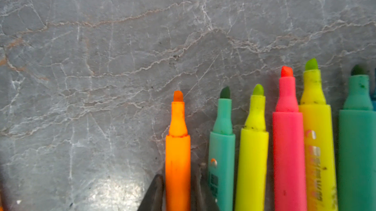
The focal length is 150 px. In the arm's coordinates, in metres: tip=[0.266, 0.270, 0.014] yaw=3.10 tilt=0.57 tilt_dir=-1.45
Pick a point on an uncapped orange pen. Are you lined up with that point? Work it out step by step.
Uncapped orange pen: pixel (177, 144)
Going straight down, the gripper lands at: (176, 183)
Error right in the image: about 0.002 m
Error up in the image: about 0.024 m
Image right, in the arm's axes = (cos(yaw), sin(yaw)) = (cos(3.10), sin(3.10)) = (-0.999, 0.042)
Image up, in the arm's axes = (-sin(yaw), cos(yaw)) = (-0.042, -0.999)
Move = error right * image right + error up * image up = 0.002 * (-0.999, 0.042) + 0.024 * (-0.042, -0.999) = (-0.003, -0.024) m
Target = tip + move = (0.266, 0.270) + (-0.003, -0.024) = (0.263, 0.246) m
Length of the move = sqrt((-0.003)^2 + (-0.024)^2) = 0.024 m
Lined up (within 0.02 m)? 0.024 >= 0.02, so no
